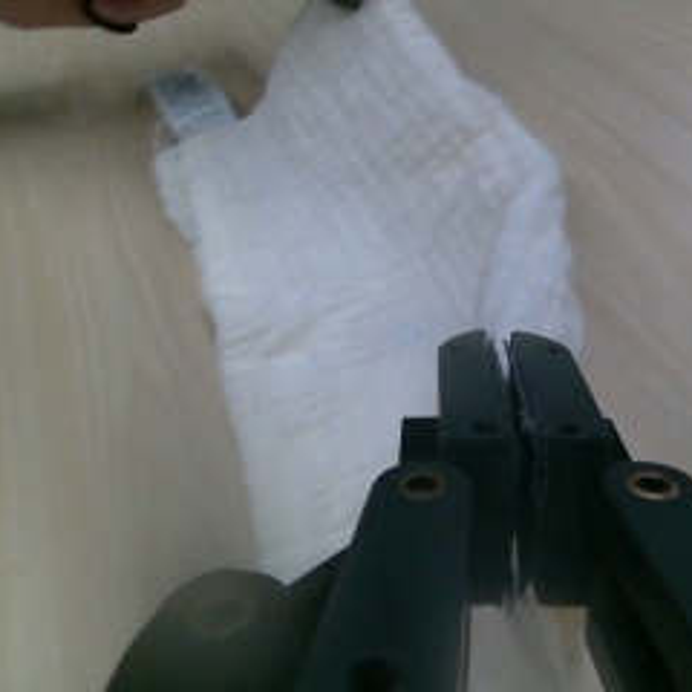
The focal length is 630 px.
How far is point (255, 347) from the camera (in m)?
0.217
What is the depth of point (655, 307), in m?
0.214
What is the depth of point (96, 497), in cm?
19.3
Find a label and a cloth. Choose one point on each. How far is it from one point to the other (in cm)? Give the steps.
Label: at (188, 99), depth ≈ 32.2 cm
Cloth: at (367, 260), depth ≈ 23.9 cm
Difference across the image ≈ 14.0 cm
Depth difference = 32.2 - 23.9 = 8.3 cm
Straight-line distance = sqrt(difference across the image^2 + depth difference^2) = sqrt(14.0^2 + 8.3^2) = 16.3 cm
